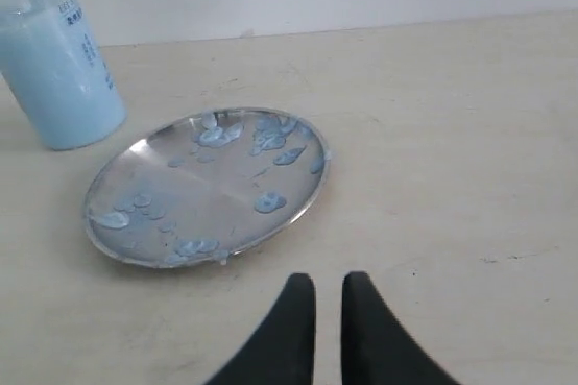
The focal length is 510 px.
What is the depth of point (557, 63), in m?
0.523
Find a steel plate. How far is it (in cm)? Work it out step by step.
Position in the image: (208, 185)
Edges: (98, 248), (314, 127)
Span in the image = sqrt((314 - 98)^2 + (248 - 127)^2) = 248 px
True span ≈ 19.7 cm
Distance = focal length * true span / span in the image = 510 * 19.7 / 248 = 40.5 cm
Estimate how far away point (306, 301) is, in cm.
10.1
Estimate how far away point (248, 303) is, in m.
0.330
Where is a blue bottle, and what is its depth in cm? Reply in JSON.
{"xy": [57, 56], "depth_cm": 45.7}
